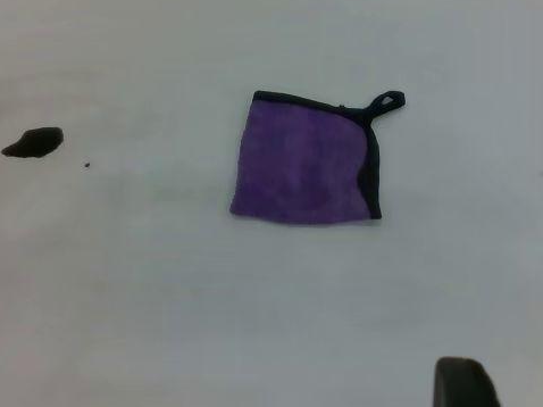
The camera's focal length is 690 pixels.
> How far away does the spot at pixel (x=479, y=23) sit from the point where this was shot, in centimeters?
64.1 cm or so.
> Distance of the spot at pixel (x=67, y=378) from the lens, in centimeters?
Close to 48.5 cm.
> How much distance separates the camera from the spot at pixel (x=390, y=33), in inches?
About 25.2 in.
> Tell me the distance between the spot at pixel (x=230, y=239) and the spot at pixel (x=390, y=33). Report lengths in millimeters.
approx 255 mm
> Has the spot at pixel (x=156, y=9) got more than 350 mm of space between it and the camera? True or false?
True
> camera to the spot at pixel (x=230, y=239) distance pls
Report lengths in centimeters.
Looks like 53.6 cm.
